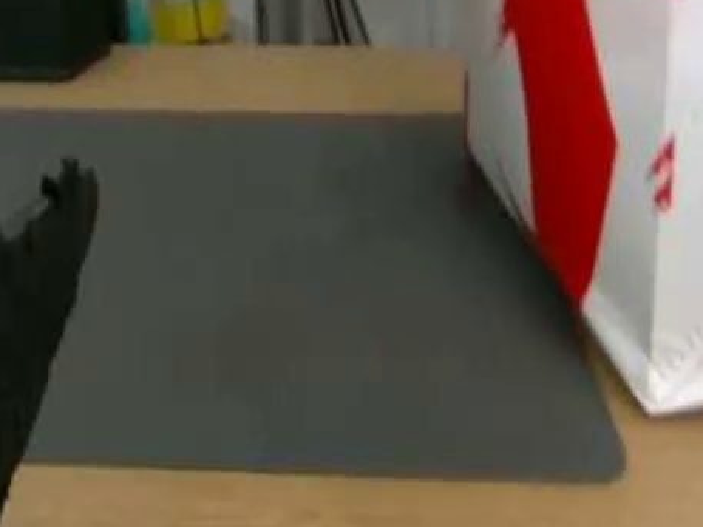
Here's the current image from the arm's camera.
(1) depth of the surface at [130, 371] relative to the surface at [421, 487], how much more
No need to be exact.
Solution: ~6 cm
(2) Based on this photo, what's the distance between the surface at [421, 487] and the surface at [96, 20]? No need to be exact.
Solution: ~66 cm
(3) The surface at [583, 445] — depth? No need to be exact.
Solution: ~29 cm
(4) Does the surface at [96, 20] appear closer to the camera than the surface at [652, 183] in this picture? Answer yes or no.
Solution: no
